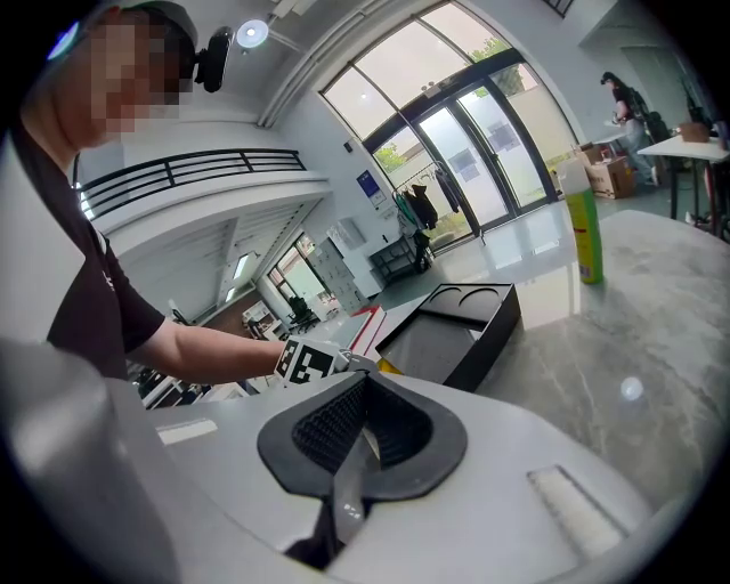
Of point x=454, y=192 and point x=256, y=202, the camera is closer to point x=256, y=202.
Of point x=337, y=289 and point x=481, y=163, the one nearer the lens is point x=481, y=163.
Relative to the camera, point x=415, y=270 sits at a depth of 3.11 metres.
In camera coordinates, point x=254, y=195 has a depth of 1.98 metres.
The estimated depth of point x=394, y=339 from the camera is 0.40 metres.
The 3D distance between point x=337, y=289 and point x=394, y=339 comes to 3.79 metres.
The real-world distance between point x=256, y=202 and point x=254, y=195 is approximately 0.12 metres.
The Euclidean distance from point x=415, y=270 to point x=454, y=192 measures 1.52 metres.
